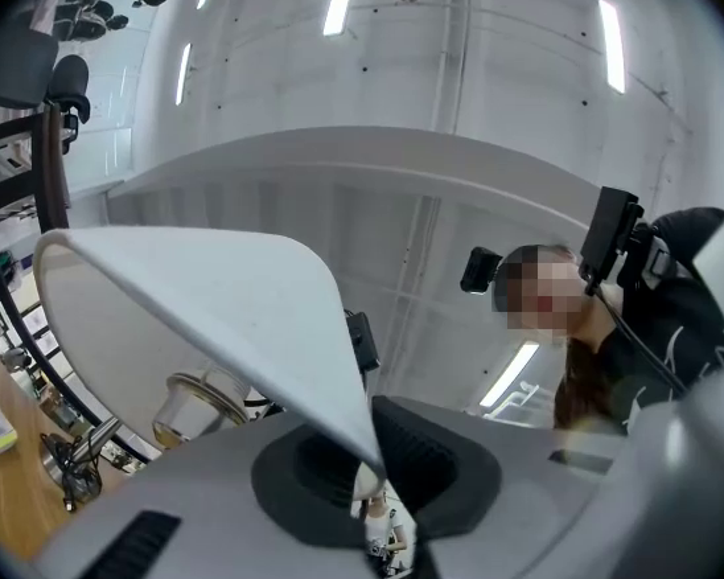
Question: Give me the depth of point (268, 175). Measure in cm.
Answer: around 273 cm

Question: Would point (350, 299) be farther from the viewpoint than point (357, 179)?
Answer: yes

Question: Can you measure point (350, 299) to point (452, 320)? Measure in cm.
Answer: around 147 cm

